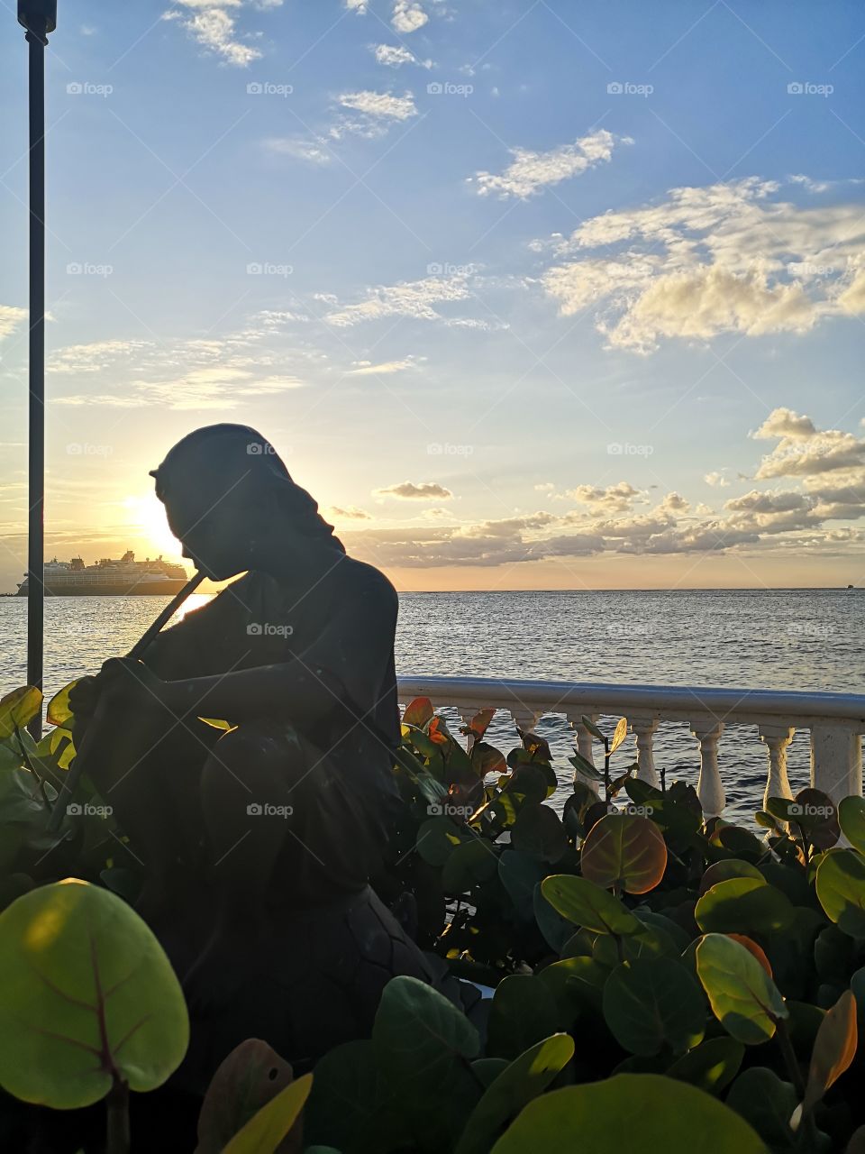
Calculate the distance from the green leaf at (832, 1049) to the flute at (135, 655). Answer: It comes to 1.58 m.
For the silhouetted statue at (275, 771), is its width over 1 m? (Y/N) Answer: N.
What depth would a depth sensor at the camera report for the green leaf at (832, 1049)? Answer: Looks like 1.43 m.
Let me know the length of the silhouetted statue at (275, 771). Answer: I make the silhouetted statue at (275, 771) about 1.15 m.
